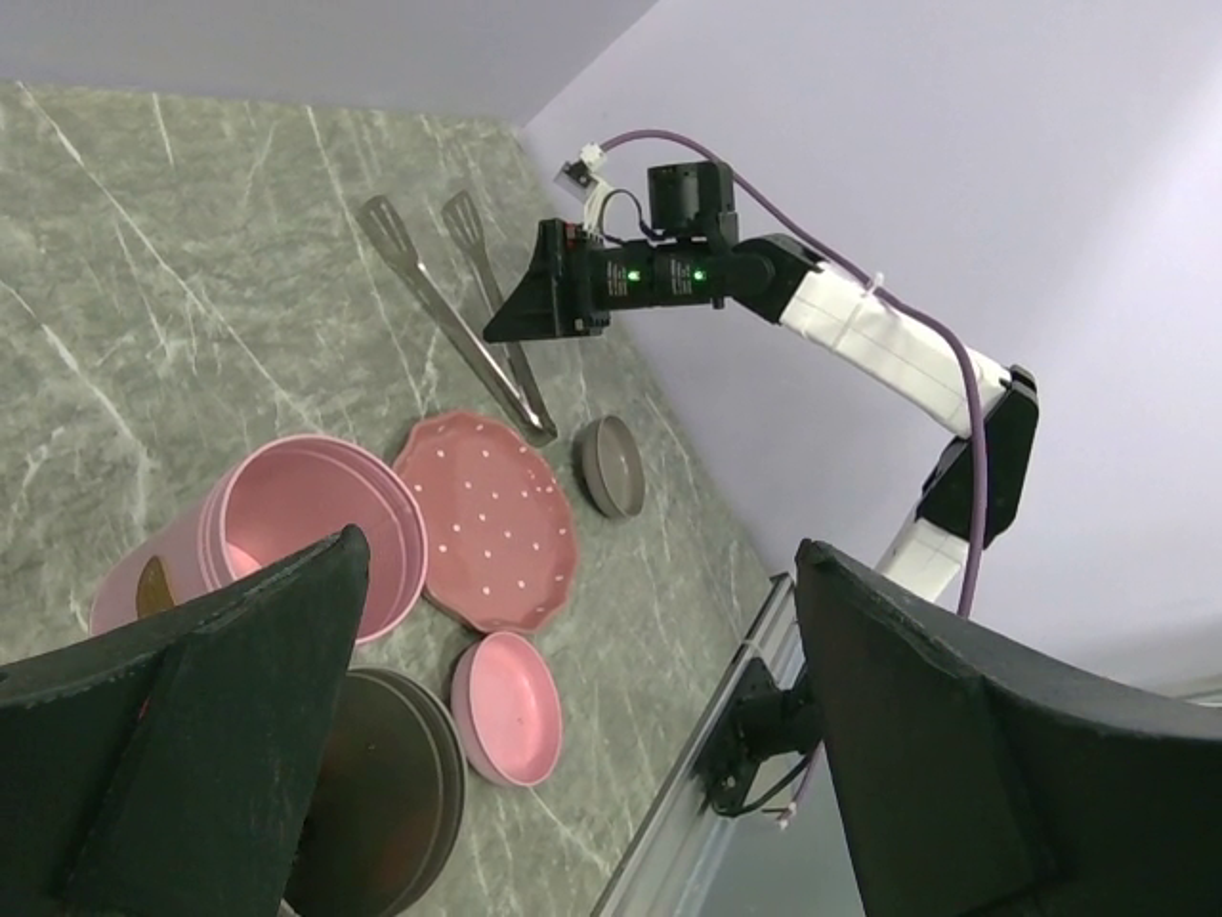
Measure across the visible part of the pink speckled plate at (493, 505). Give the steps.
Actual span ≈ 19.6 cm
Opposite edges: (462, 411), (519, 633)
Span in the image = √((519 − 462)² + (633 − 411)²) = 229 px
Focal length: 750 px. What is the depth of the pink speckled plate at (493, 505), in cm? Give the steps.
Distance = focal length × actual span / span in the image = 750 × 19.6 / 229 = 64.2 cm
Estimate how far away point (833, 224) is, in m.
0.875
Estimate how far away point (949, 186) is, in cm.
81.0
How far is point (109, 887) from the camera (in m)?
0.076
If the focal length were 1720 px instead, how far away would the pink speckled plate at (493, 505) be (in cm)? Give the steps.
Distance = focal length × actual span / span in the image = 1720 × 19.6 / 229 = 147.2 cm
